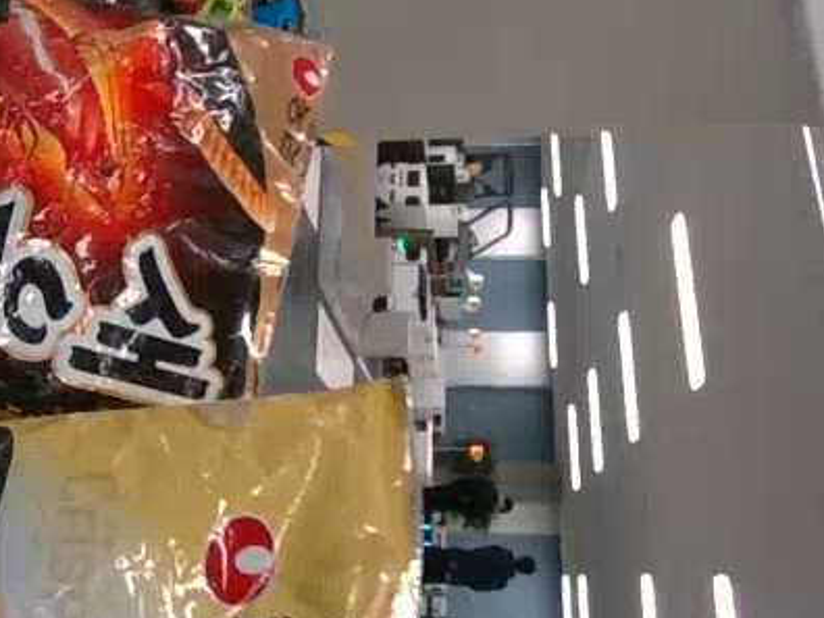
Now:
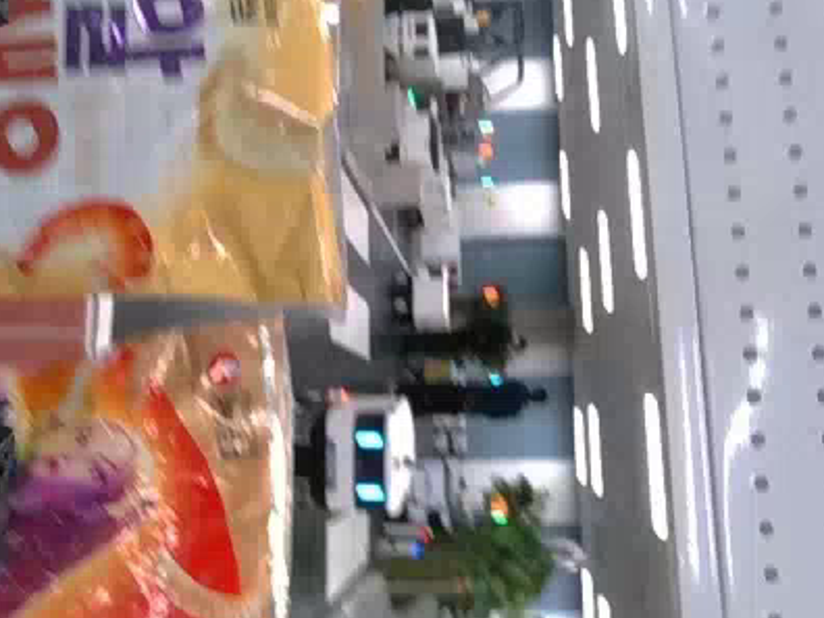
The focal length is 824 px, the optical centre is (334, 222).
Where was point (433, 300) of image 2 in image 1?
[416, 453]
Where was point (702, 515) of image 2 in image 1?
out of view
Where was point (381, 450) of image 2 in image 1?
out of view
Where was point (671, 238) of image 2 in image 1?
out of view
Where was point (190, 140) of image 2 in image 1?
out of view
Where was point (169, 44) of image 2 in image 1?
out of view
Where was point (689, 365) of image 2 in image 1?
out of view
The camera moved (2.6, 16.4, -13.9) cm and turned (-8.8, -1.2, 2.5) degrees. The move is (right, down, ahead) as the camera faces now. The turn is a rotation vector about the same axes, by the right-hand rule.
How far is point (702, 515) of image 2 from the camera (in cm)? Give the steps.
Match in image 1: out of view, so can't triangulate
Depth by eye ≈ 30.3 cm
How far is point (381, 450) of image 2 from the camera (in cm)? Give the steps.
Match in image 1: out of view, so can't triangulate
Depth by eye ≈ 412.1 cm
